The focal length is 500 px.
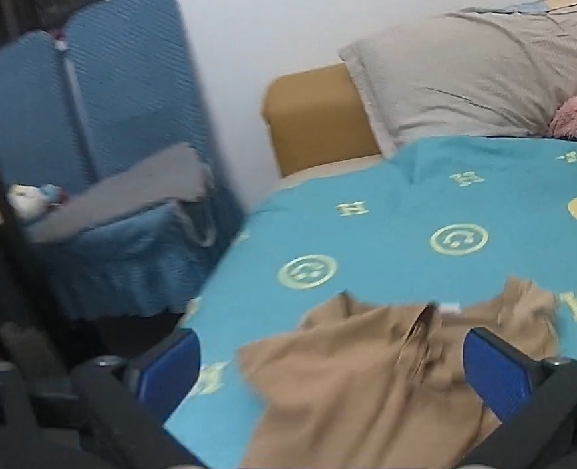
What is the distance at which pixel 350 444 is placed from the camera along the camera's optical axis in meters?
0.340

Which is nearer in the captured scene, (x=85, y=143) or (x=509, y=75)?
(x=509, y=75)

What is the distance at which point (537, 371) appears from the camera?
0.307ft

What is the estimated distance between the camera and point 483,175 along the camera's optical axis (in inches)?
30.14

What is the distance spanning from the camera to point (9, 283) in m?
1.106

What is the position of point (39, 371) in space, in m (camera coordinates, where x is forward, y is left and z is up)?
(1.333, 0.759, -0.414)

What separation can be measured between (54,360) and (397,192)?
45.26 inches

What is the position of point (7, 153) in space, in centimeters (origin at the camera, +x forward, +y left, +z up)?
(135.6, 87.9, 24.1)

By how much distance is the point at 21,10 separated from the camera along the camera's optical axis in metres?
1.382

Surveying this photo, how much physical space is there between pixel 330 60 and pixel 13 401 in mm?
1162

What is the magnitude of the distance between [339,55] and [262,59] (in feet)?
0.767

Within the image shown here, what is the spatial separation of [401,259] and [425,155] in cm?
28.8

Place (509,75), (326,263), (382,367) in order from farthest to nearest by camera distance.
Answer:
(509,75) → (326,263) → (382,367)

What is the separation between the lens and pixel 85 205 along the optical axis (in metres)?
1.130

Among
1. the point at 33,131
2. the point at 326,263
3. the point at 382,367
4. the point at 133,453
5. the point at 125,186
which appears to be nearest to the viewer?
the point at 133,453

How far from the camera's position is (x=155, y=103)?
4.142ft

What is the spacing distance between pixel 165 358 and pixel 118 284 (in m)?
1.023

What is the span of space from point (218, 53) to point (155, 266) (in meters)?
0.568

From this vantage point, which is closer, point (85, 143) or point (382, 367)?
point (382, 367)

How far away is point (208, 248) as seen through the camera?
1.104m

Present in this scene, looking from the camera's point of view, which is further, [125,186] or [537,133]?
[125,186]

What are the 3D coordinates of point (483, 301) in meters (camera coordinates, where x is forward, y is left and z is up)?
(0.449, -0.186, -0.066)

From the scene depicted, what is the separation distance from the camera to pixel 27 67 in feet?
4.216
